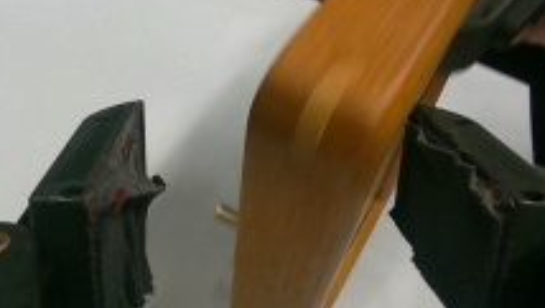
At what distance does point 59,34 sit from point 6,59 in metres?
0.046

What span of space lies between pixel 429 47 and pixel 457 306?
0.041 m

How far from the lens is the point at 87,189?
7.1 cm

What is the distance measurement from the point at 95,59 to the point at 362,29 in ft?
0.955

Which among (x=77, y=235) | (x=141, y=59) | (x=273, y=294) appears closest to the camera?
(x=77, y=235)

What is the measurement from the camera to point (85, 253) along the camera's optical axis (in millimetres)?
71

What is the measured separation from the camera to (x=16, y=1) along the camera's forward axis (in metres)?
0.371

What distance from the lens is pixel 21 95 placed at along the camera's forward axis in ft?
0.997

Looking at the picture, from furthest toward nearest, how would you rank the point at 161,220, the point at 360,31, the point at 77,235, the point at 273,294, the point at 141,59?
the point at 141,59 → the point at 161,220 → the point at 273,294 → the point at 360,31 → the point at 77,235

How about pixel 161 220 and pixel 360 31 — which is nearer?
pixel 360 31

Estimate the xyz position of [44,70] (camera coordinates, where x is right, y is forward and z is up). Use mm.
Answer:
(-140, 326, 51)

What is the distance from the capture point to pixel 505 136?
16.72 inches

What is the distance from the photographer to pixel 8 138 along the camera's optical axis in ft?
0.907

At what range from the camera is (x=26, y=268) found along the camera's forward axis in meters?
0.062

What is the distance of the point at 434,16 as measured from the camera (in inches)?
3.88

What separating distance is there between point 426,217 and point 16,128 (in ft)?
0.822

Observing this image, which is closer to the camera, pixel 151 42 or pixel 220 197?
pixel 220 197

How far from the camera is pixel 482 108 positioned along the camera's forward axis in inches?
17.65

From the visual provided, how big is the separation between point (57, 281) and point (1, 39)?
31.3cm

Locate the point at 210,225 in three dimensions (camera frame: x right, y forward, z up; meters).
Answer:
(-0.032, 0.277, -0.036)

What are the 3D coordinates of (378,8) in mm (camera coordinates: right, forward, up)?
(18, 95, 25)

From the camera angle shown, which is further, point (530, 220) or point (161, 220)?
point (161, 220)

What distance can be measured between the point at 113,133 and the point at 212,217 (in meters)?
0.197
